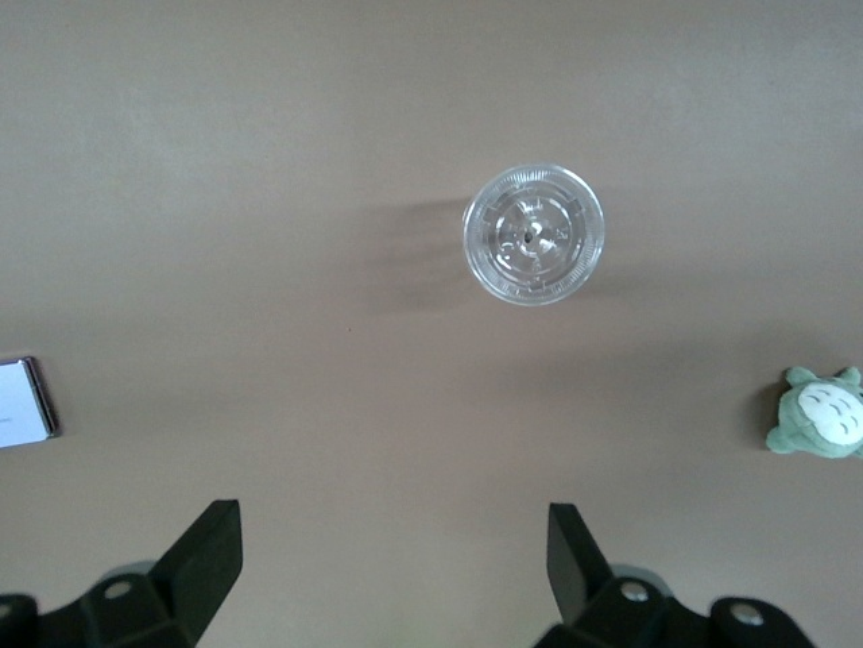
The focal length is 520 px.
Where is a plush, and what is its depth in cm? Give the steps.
Pixel: (823, 408)
Edges: (814, 374), (814, 454)
Apparent size = 454 − 374 = 80 px
Real size ≈ 8.1 cm
Depth = focal length × real size ÷ apparent size = 520 × 8.1 ÷ 80 = 52.6 cm
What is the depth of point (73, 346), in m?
0.52
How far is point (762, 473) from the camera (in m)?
0.58
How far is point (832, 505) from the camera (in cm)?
59.2
